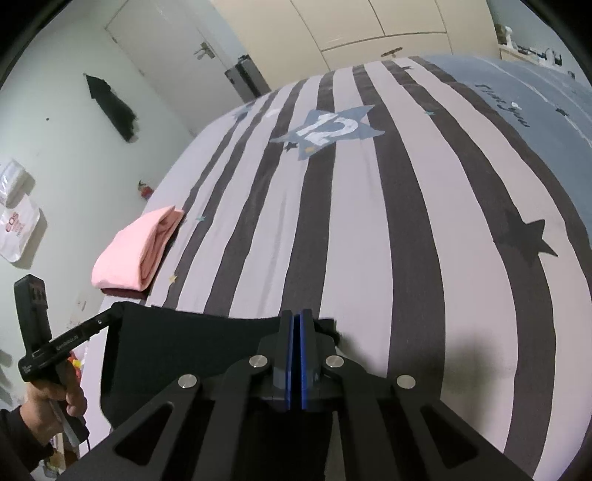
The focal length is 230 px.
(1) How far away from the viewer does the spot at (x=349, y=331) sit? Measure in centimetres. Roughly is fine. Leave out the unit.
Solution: 16
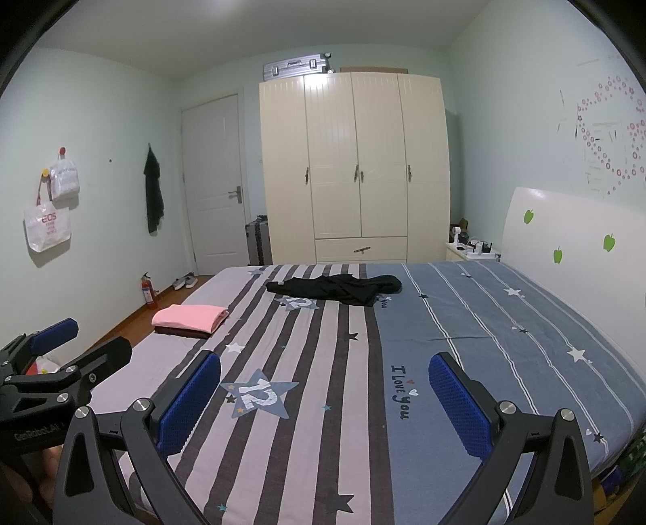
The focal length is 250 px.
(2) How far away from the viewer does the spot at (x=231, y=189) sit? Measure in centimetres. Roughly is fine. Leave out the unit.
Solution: 238
